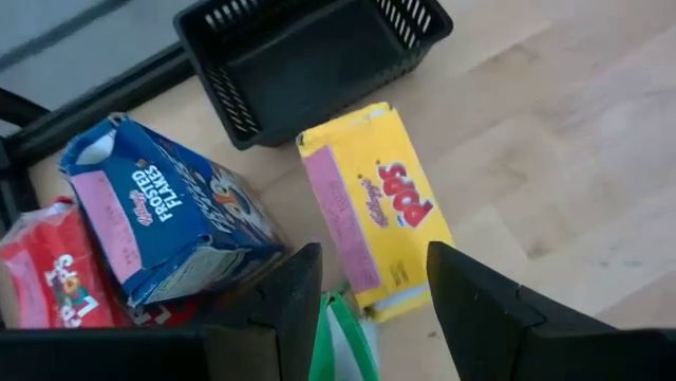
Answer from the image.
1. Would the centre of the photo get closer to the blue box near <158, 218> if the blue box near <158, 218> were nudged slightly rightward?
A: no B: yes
B
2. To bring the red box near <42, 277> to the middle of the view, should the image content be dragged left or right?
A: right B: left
A
